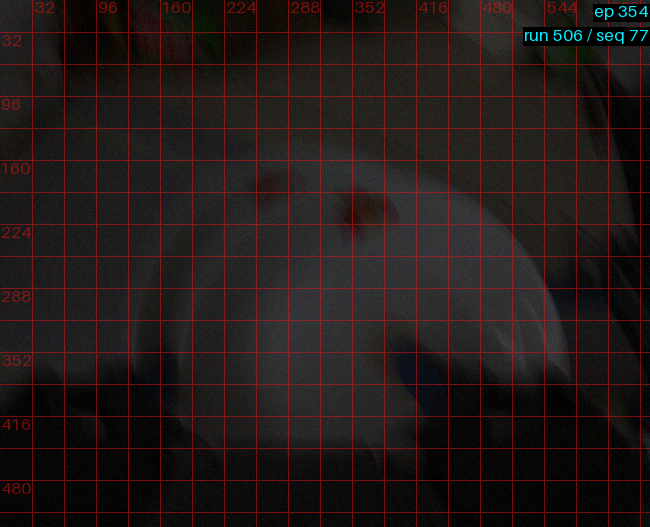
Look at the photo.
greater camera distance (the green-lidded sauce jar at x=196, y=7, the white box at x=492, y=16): white box
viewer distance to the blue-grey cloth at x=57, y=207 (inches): 6.5
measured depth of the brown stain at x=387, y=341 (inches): 6.7
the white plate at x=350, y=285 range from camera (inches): 6.6
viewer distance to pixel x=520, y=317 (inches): 6.4
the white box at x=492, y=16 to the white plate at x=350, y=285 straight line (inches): 12.8
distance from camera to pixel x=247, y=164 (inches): 6.5
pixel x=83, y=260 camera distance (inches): 6.5
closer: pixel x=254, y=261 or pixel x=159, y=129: pixel x=254, y=261
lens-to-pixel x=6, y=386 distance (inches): 5.2
